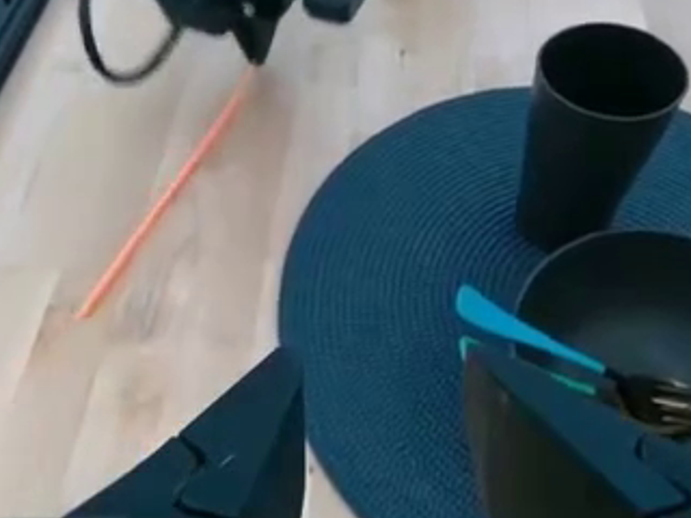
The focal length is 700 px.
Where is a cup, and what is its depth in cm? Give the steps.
Pixel: (607, 91)
Edge pixels: (520, 233), (636, 31)
Apparent size = sqrt((636 - 520)**2 + (233 - 31)**2) = 233 px
Real size ~ 13.9 cm
Depth = focal length * real size / apparent size = 700 * 13.9 / 233 = 41.8 cm
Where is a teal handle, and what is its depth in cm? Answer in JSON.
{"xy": [484, 314], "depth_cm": 33.4}
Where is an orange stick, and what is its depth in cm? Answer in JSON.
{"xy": [119, 264], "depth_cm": 47.9}
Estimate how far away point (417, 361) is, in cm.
42.2
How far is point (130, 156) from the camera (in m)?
0.54
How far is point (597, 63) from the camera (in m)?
0.40
